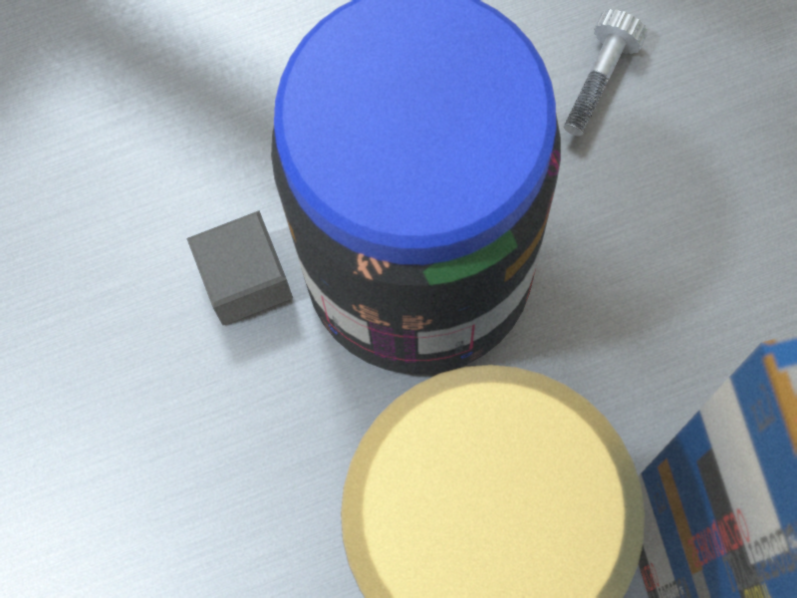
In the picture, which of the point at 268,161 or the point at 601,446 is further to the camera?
the point at 268,161

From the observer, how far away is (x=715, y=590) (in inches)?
11.50

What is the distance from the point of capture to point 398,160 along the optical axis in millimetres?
290

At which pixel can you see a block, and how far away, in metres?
[239, 268], 0.380 metres

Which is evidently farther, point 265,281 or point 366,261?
point 265,281

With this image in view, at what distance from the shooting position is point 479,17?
0.977 feet

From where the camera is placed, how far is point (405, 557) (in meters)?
0.247

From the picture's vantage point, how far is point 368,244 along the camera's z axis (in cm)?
29.0

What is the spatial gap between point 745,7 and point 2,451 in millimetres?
244

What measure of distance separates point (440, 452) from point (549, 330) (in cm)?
14.8

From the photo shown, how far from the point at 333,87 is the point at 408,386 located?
4.70 inches

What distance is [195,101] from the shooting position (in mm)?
416

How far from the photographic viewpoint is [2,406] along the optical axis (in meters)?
0.393

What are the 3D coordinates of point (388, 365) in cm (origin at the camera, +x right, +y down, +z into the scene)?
(-0.3, 1.7, 38.1)

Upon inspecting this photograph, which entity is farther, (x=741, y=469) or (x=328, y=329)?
(x=328, y=329)

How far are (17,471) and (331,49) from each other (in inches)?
6.31

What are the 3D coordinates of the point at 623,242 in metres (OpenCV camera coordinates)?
(0.062, -0.016, 0.401)

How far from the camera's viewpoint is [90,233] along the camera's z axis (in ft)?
1.331
